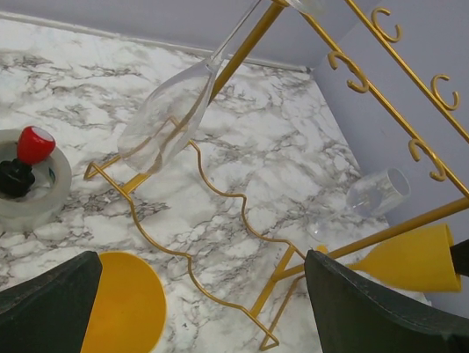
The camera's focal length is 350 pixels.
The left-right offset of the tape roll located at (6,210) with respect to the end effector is 21 centimeters left.
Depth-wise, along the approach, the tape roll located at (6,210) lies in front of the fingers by 15 centimeters.
